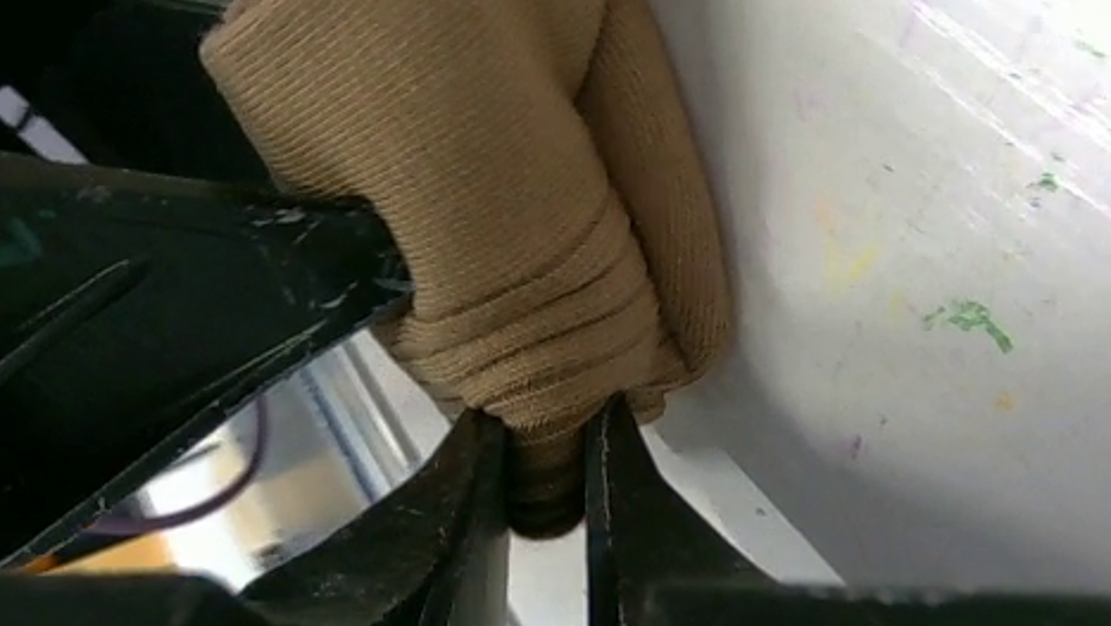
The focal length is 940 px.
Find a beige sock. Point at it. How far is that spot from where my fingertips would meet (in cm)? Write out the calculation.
Where the fingertips would meet: pixel (554, 411), depth: about 14.9 cm
Beige sock: pixel (455, 63), depth: about 10.8 cm
Forward = object depth - fingertip depth = 10.8 - 14.9 = -4.1 cm
Right of the fingertips: about -1.0 cm
Down from the fingertips: about -4.5 cm
Distance = sqrt(forward^2 + right^2 + down^2) = sqrt((-4.1)^2 + (-1.0)^2 + (-4.5)^2) = 6.2 cm
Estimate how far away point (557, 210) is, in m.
0.12
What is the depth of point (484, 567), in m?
0.11
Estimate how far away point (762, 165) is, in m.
0.12
